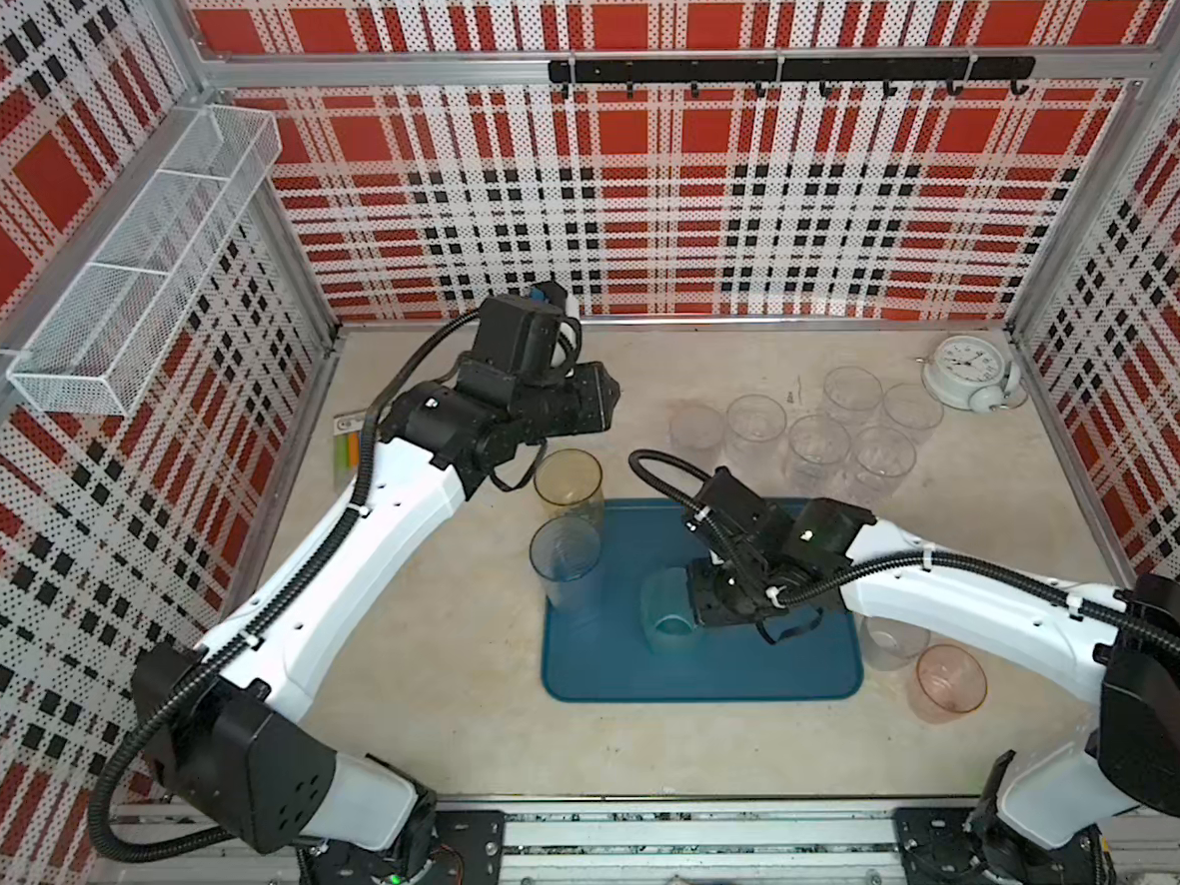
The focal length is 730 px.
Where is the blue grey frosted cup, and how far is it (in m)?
(583, 589), 0.889 m
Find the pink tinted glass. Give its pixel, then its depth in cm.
(946, 683), 85.5 cm
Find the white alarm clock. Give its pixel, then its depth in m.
(969, 372), 1.108 m
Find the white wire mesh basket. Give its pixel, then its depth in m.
(98, 353), 0.693 m
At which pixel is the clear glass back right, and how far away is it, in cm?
(908, 406), 113.0 cm
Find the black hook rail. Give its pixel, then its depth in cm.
(956, 69), 89.9 cm
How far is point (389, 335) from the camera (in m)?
1.265
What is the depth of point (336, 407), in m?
1.123
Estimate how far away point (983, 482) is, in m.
1.036
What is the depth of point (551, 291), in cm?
69.0
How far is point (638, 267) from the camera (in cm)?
122.1
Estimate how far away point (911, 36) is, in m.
0.904
